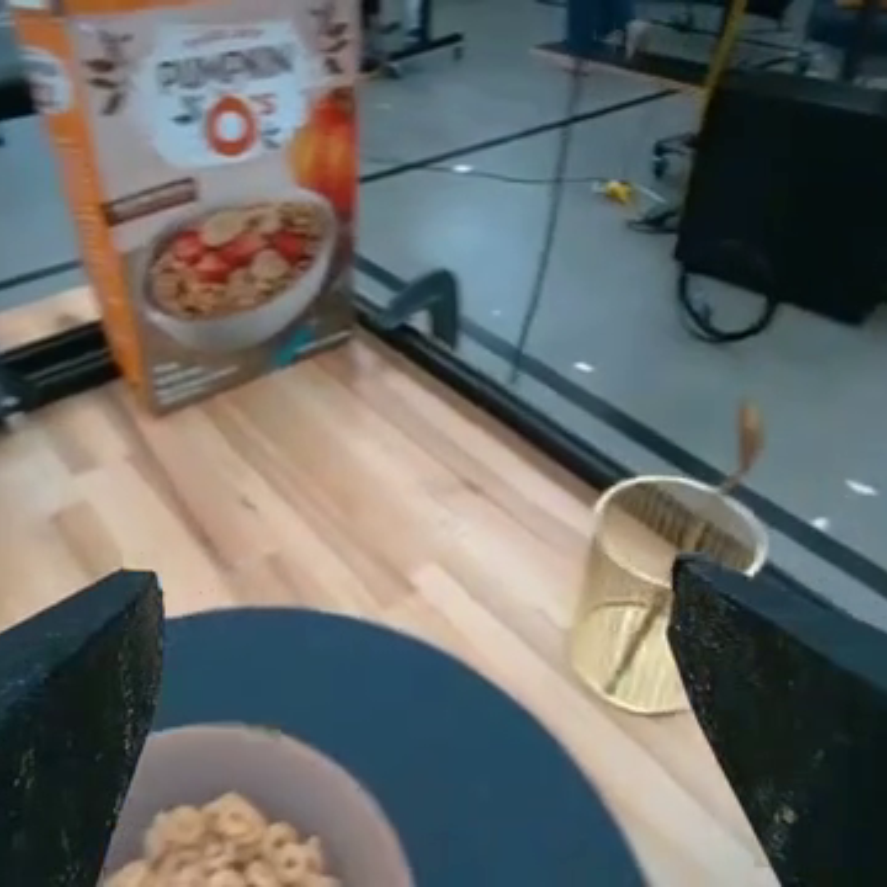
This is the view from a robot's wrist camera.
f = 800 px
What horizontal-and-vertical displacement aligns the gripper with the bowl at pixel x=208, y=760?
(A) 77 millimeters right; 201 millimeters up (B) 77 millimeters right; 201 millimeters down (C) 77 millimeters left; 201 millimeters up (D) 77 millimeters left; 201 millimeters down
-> (D)
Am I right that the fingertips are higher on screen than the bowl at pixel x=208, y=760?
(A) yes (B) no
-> (A)
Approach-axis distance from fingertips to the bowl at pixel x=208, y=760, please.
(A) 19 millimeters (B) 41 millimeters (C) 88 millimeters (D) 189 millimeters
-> (D)
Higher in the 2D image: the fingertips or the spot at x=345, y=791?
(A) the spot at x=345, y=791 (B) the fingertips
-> (B)
